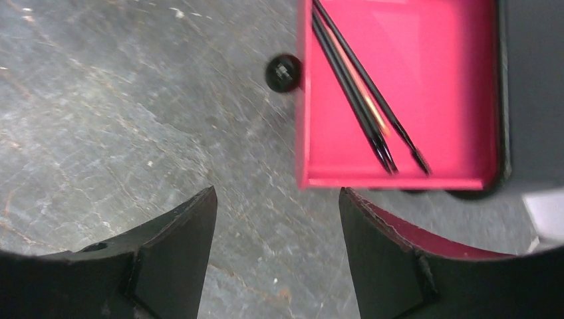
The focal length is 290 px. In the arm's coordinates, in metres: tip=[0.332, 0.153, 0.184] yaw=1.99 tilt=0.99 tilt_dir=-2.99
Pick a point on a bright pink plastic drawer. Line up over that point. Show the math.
Bright pink plastic drawer: pixel (422, 41)
Where the gripper would land: (217, 183)
Gap right in the picture ~ 0.152 m
Gap up in the picture ~ 0.126 m
Picture right, in the arm's axes = (cos(yaw), sin(yaw)) = (cos(1.99), sin(1.99)) = (-0.407, 0.913)
Picture up, in the arm's axes = (-sin(yaw), cos(yaw)) = (-0.913, -0.407)
Move = gap right * picture right + gap up * picture up = 0.152 * (-0.407, 0.913) + 0.126 * (-0.913, -0.407) = (-0.177, 0.087) m
Goal = tip + move = (0.332, 0.153) + (-0.177, 0.087) = (0.155, 0.240) m
Distance to move = sqrt((-0.177)**2 + 0.087**2) = 0.197 m
Lined up already (within 0.02 m)? 0.197 >= 0.02, so no
